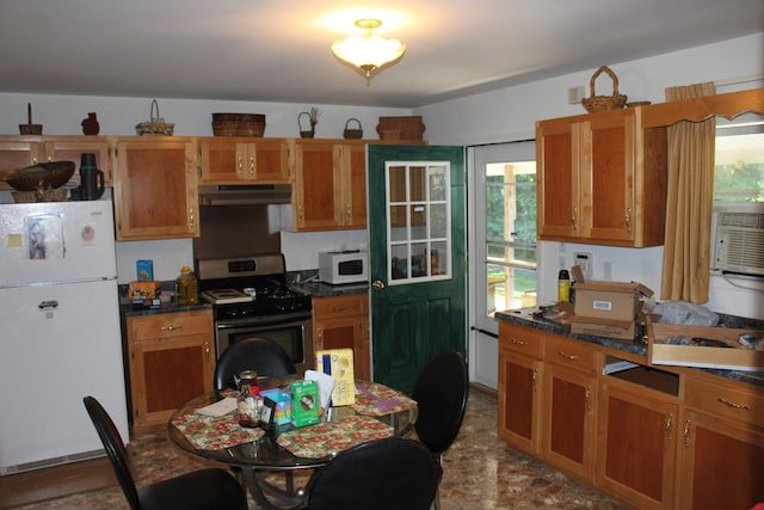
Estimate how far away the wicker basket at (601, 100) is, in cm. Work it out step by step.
Edge pixels: (604, 65), (604, 111)
Real span ≈ 26.0 cm
Apparent span = 111 - 65 = 46 px
Focal length ≈ 640 px
Distance = focal length × real span / apparent span = 640 × 26.0 / 46 = 361.7 cm
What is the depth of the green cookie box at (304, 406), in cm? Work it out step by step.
Edge pixels: (304, 380), (305, 426)
Real span ≈ 18.9 cm
Apparent span = √((305 - 304)² + (426 - 380)²) = 46 px
Distance = focal length × real span / apparent span = 640 × 18.9 / 46 = 263.0 cm
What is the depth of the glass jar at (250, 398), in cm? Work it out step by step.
Edge pixels: (248, 370), (249, 427)
Real span ≈ 23.1 cm
Apparent span = √((249 - 248)² + (427 - 370)²) = 57 px
Distance = focal length × real span / apparent span = 640 × 23.1 / 57 = 259.4 cm
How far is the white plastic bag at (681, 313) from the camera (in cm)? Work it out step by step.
Edge pixels: (652, 311), (717, 315)
Real span ≈ 33.7 cm
Apparent span = √((717 - 652)² + (315 - 311)²) = 65 px
Distance = focal length × real span / apparent span = 640 × 33.7 / 65 = 331.8 cm
